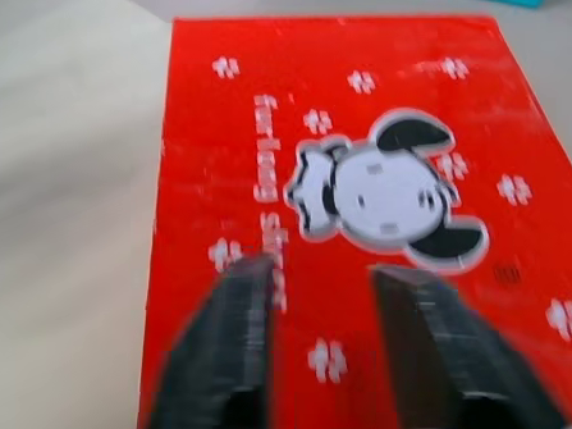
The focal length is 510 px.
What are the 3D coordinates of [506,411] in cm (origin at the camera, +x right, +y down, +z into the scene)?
(2.9, 2.6, 6.6)

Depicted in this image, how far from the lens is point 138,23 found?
15.26 inches

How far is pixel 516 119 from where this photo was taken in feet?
0.592

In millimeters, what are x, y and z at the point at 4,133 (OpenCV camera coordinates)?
(-167, -48, 305)

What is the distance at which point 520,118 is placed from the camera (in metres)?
0.181

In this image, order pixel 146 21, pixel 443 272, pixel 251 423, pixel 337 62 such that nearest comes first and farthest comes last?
pixel 251 423, pixel 443 272, pixel 337 62, pixel 146 21

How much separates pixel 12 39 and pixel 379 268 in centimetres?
36.7

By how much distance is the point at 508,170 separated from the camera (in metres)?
0.164

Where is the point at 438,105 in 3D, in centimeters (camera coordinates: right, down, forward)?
(5.5, -3.9, 18.5)

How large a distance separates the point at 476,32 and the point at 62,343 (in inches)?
8.78

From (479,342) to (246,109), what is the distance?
131 millimetres

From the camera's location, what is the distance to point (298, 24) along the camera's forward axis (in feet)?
0.724

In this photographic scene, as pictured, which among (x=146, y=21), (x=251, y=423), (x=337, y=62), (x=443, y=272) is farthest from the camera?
(x=146, y=21)

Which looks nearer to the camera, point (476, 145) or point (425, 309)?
point (425, 309)

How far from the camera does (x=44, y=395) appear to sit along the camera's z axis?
0.207 meters

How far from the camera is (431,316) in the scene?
8.0cm

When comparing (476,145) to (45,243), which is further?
(45,243)

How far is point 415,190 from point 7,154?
0.243 m

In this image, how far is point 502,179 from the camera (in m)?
0.161

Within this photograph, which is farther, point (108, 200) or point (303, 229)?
point (108, 200)

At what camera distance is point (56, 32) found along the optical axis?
1.236ft

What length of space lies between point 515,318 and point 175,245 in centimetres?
9.5

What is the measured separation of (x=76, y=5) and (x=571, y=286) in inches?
15.72
